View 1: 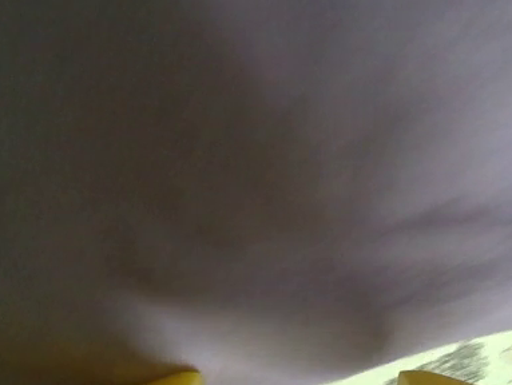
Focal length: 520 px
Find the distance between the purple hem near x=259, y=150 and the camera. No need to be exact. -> roughly 8 cm
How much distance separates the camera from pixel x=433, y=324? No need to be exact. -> roughly 12 cm
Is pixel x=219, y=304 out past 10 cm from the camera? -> no
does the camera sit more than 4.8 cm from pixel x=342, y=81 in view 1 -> yes
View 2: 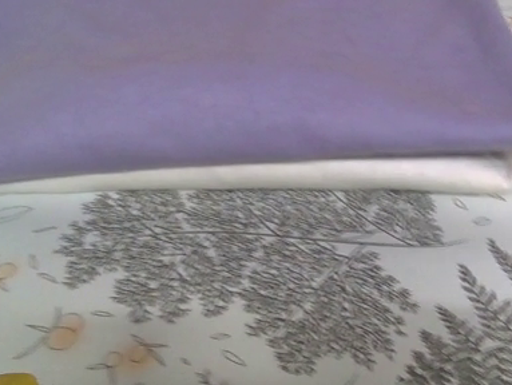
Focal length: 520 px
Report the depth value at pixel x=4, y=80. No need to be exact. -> roughly 24 cm
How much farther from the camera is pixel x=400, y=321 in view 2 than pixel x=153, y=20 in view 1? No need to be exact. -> 12 cm
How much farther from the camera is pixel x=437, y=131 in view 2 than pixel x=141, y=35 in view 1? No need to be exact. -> 11 cm
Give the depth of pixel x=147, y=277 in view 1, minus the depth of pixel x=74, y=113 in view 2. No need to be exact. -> -13 cm
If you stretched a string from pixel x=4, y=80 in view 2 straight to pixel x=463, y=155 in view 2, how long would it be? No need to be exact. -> roughly 20 cm
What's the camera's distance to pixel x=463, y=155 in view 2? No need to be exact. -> roughly 20 cm
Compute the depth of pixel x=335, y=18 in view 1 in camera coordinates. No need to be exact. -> roughly 7 cm
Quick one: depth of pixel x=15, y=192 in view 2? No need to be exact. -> roughly 24 cm
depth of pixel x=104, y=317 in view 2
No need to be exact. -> roughly 19 cm
